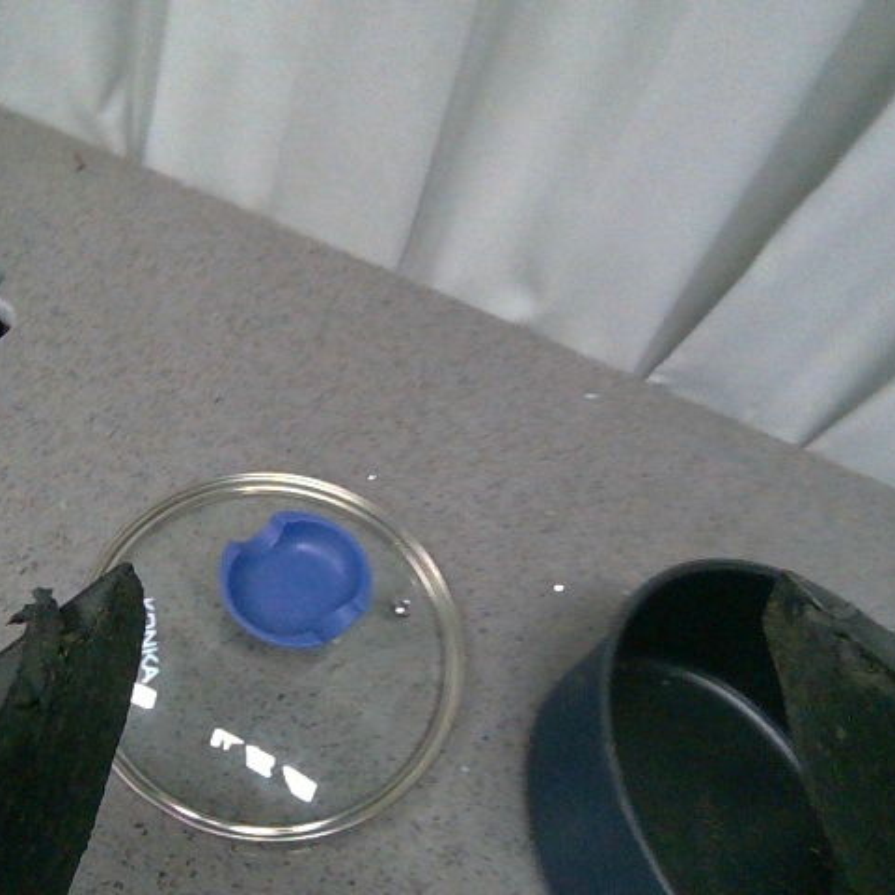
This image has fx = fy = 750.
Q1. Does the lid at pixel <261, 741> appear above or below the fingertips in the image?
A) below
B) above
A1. A)

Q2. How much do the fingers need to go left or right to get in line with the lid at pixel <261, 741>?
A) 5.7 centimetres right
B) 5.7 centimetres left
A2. B)

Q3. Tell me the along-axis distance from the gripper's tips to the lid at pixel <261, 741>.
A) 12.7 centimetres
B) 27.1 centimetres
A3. A)

